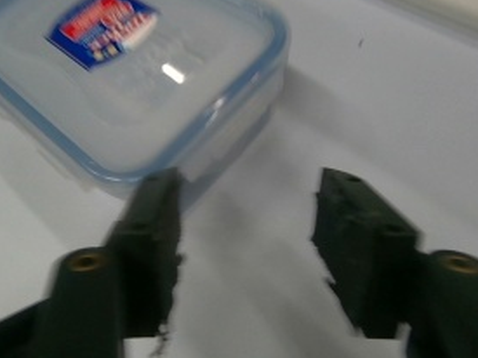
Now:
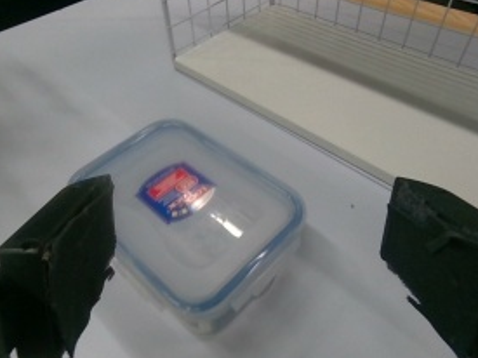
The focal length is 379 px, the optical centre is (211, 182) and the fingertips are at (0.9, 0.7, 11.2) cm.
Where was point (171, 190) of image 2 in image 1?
[94, 25]
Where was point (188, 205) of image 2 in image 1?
[118, 43]
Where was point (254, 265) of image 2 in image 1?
[211, 115]
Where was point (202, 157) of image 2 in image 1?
out of view
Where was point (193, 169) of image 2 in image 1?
out of view
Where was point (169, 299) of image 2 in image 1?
[89, 170]
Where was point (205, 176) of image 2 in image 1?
[143, 1]
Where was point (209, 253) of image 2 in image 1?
[147, 104]
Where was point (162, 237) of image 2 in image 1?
[82, 89]
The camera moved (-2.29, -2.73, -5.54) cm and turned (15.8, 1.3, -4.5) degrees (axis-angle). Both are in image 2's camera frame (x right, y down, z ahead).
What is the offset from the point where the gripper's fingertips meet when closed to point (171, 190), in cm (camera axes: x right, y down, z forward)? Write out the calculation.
Match in image 1: (94, 25)
Lens distortion: small
With the camera's turn undone = (94, 25) rotated by (-15.8, -1.3, 4.5) degrees = (101, 129)
Shift in x = 101 - 171 = -70 px
Pixels from centre = 101 - 211 = -110 px
Depth = (focal length · move right - pixels from centre · move ahead) / shift = (379 · (-2.29) - (-110) · (-5.54)) / (-70) = (-867.91 - 609.4) / (-70) = -1477.31 / (-70) = 21.1 cm
Right of the camera = (x - centre x) · depth / focal length = (171 - 211) · 21.1 / 379 = -2.2 cm
Down from the camera = (y - centre y) · depth / focal length = (190 - 182) · 21.1 / 379 = 0.4 cm
From the fingertips = (right, down, depth) - fingertips = (-2.2, 0.4, 21.1) - (0.9, 0.7, 11.2) = (-3.1, -0.3, 9.9) cm
Would the fingertips close on that exact spot? no
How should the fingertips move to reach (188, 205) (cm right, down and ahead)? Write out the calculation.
Match in image 1: (118, 43)
Lens distortion: small
With the camera's turn undone = (118, 43) rotated by (-15.8, -1.3, 4.5) degrees = (121, 146)
Shift in x = 121 - 188 = -67 px
Pixels from centre = 121 - 211 = -90 px
Depth = (focal length · move right - pixels from centre · move ahead) / shift = (379 · (-2.29) - (-90) · (-5.54)) / (-67) = (-867.91 - 498.6) / (-67) = -1366.51 / (-67) = 20.4 cm
Right of the camera = (x - centre x) · depth / focal length = (188 - 211) · 20.4 / 379 = -1.2 cm
Down from the camera = (y - centre y) · depth / focal length = (205 - 182) · 20.4 / 379 = 1.2 cm
From the fingertips = (right, down, depth) - fingertips = (-1.2, 1.2, 20.4) - (0.9, 0.7, 11.2) = (-2.1, 0.5, 9.2) cm
Would the fingertips close on that exact spot? no
